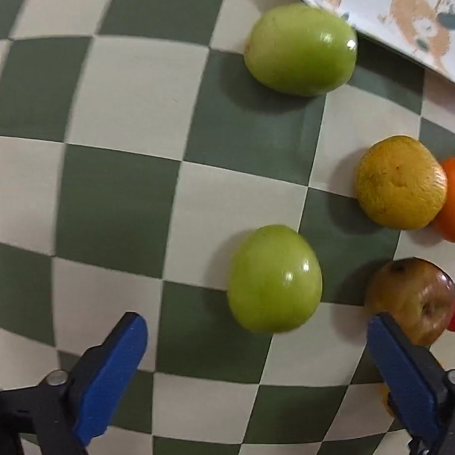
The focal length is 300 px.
[request] Please work out how wide the green apple is. [centimetres] Format: JSON
[reply] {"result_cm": 5.0}
[request] Guess how far the green-and-cream checkered tablecloth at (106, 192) is from the lens. [centimetres] Format: JSON
[reply] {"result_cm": 16.8}
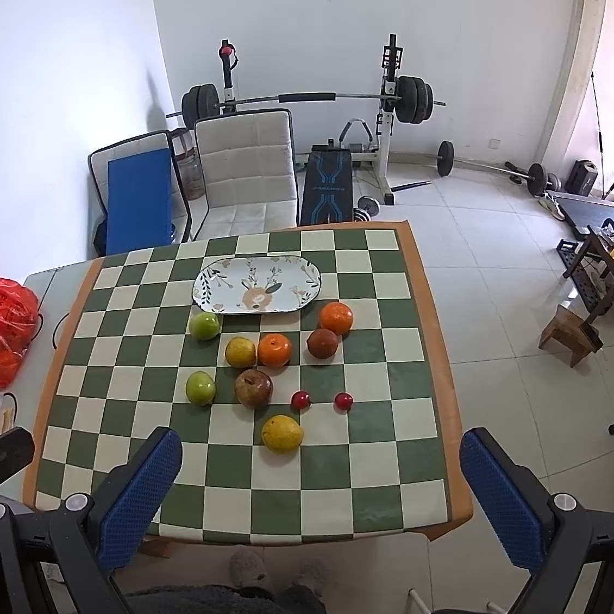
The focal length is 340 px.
[request] Please work out how wide the yellow fruit is. [centimetres] Format: JSON
[reply] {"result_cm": 6.8}
[request] Guess how far the oval plate is from the lens. [centimetres] Format: JSON
[reply] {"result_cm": 71.0}
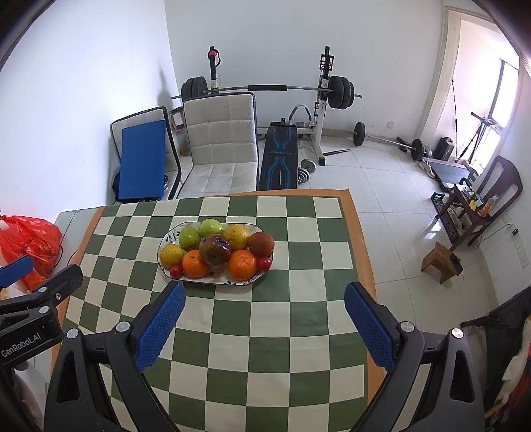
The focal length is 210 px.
[request] Please work out how wide the bruised dark fruit at (214, 249) is. [centimetres] Format: JSON
[reply] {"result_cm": 6.1}
[request] Guess how far the brown-red fruit at (261, 243) is from the lens. [centimetres] Format: JSON
[reply] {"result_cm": 42.3}
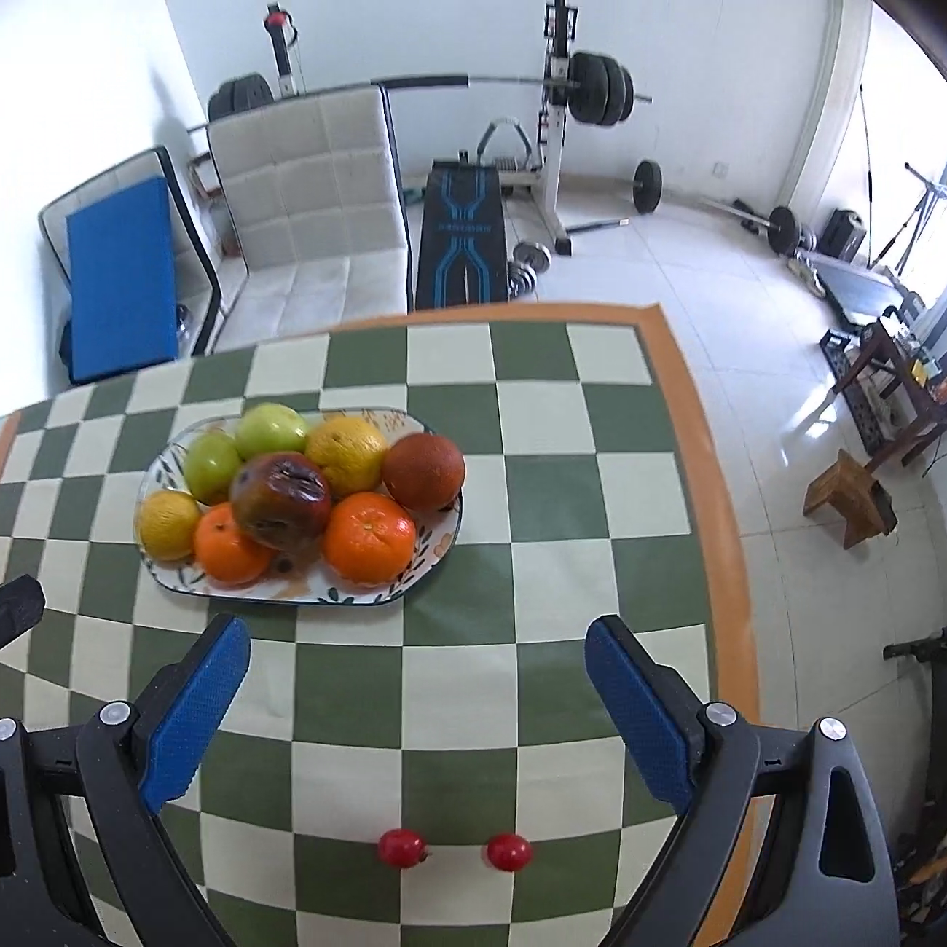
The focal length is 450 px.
[request] Please work out how wide the bruised brown fruit is. [centimetres] Format: JSON
[reply] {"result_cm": 6.2}
[request] Guess how far the bruised brown fruit is from the lens. [centimetres] Format: JSON
[reply] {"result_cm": 26.1}
